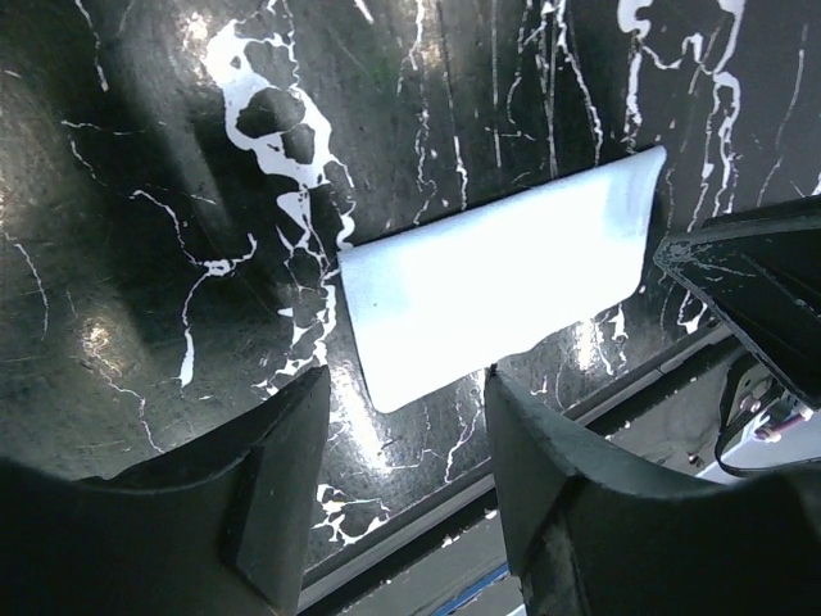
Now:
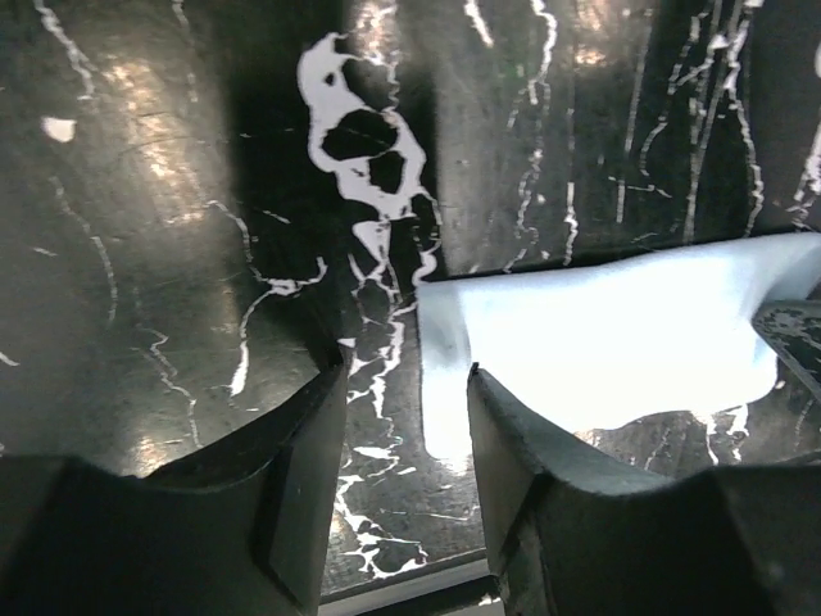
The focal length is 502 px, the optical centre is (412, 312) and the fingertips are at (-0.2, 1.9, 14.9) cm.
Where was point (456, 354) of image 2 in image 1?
[381, 311]
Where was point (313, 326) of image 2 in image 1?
[252, 302]
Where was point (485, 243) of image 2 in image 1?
[394, 199]
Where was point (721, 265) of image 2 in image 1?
[583, 192]
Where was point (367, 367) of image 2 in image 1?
[307, 334]
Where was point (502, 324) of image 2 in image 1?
[419, 274]
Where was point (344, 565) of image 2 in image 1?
[315, 539]
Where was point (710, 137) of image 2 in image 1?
[555, 86]
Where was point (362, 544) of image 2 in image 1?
[328, 514]
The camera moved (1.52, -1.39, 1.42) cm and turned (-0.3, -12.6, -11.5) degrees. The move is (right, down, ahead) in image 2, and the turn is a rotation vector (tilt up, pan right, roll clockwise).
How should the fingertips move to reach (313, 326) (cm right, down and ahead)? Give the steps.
Match in image 1: (252, 302)
Lens distortion: small
Without the rotation = (252, 302) rotated by (0.3, 12.6, 11.5) degrees = (372, 280)
Disparity in x = 372 − 313 = 59 px
Pixels from centre = 372 − 412 = -40 px
Depth = (focal length × move right − pixels from centre × move ahead) ÷ disparity = (502 × 1.52 − (-40) × 1.42) ÷ 59 = (763.04 − (-56.8)) ÷ 59 = 819.84 ÷ 59 = 13.9 cm
Right of the camera = (x − centre x) × depth ÷ focal length = (313 − 412) × 13.9 ÷ 502 = -2.7 cm
Down from the camera = (y − centre y) × depth ÷ focal length = (326 − 312) × 13.9 ÷ 502 = 0.4 cm
Offset = (right, down, depth) − fingertips = (-2.7, 0.4, 13.9) − (-0.2, 1.9, 14.9) = (-2.5, -1.5, -1.0) cm
Would the fingertips close on that exact spot? maybe
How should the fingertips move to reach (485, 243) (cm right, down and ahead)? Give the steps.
Match in image 1: (394, 199)
Lens distortion: small
Without the rotation = (394, 199) rotated by (0.3, 12.6, 11.5) degrees = (529, 204)
Disparity in x = 529 − 485 = 44 px
Pixels from centre = 529 − 412 = 117 px
Depth = (focal length × move right − pixels from centre × move ahead) ÷ disparity = (502 × 1.52 − 117 × 1.42) ÷ 44 = (763.04 − 166.14) ÷ 44 = 596.9 ÷ 44 = 13.6 cm
Right of the camera = (x − centre x) × depth ÷ focal length = (485 − 412) × 13.6 ÷ 502 = 2.0 cm
Down from the camera = (y − centre y) × depth ÷ focal length = (243 − 312) × 13.6 ÷ 502 = -1.9 cm
Offset = (right, down, depth) − fingertips = (2.0, -1.9, 13.6) − (-0.2, 1.9, 14.9) = (2.2, -3.8, -1.3) cm
Would the fingertips close on that exact spot? no
